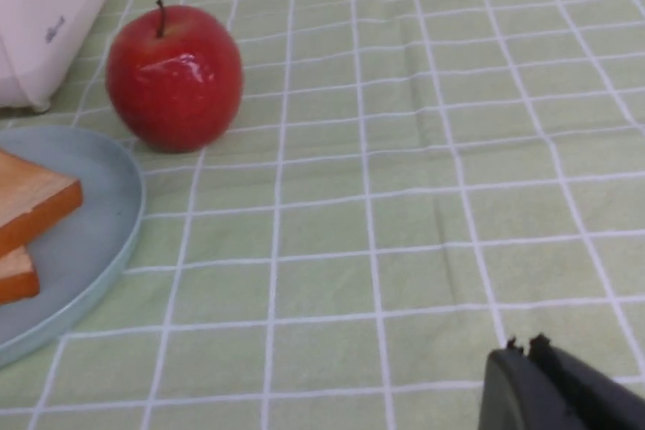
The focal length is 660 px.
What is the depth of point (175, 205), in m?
0.37
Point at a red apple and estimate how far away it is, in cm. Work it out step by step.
Location: (174, 80)
Edge pixels: (133, 21), (219, 136)
Size in the image = sqrt((219 - 133)^2 + (136 - 21)^2) = 144 px
Physical size ≈ 7.9 cm
Depth = focal length * physical size / size in the image = 660 * 7.9 / 144 = 36.2 cm
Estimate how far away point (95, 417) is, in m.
0.27
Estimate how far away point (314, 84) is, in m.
0.44
